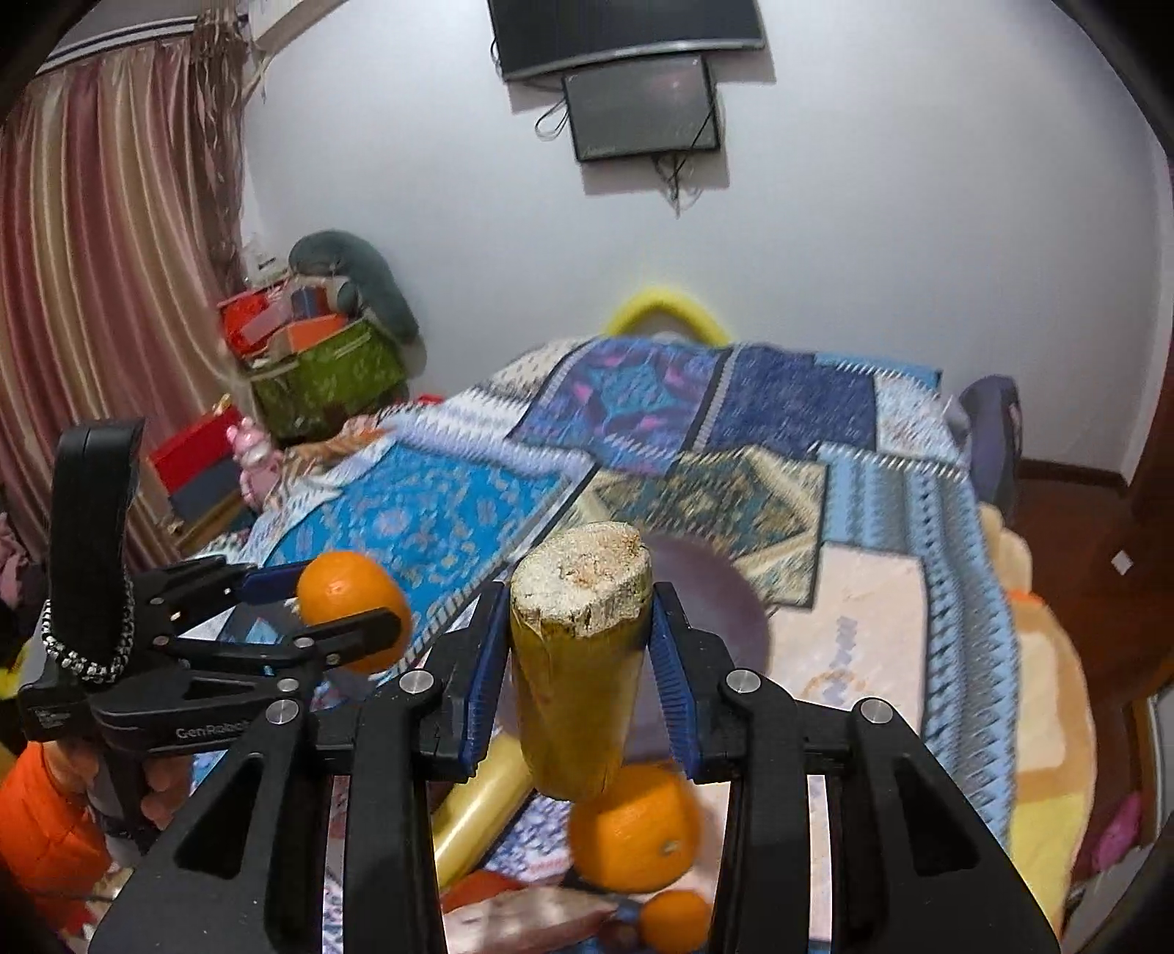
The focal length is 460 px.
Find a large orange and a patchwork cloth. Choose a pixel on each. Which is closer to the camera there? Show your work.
Large orange: pixel (633, 839), depth ≈ 14.9 cm
Patchwork cloth: pixel (625, 402), depth ≈ 55.0 cm
Compare the depths: 14.9 < 55.0
Closer to the camera: large orange
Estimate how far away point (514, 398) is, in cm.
57.4
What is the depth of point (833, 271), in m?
1.01
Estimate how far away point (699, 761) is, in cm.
6.3
